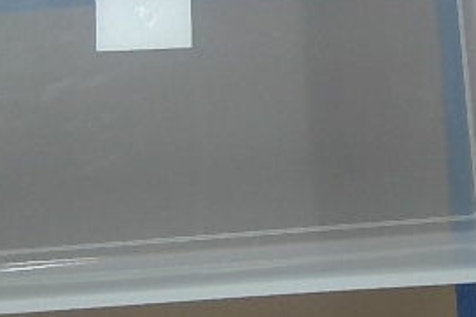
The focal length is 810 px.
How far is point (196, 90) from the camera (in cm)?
37.1
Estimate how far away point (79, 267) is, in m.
0.37
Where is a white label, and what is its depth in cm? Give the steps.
Position in the image: (144, 13)
Endpoints: (97, 14), (192, 11)
Span in pixels = √((192 − 97)² + (14 − 11)²) = 95 px
Actual span ≈ 4.4 cm
Distance from the camera = focal length × actual span ÷ span in pixels = 810 × 4.4 ÷ 95 = 37.5 cm
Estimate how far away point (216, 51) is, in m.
0.37
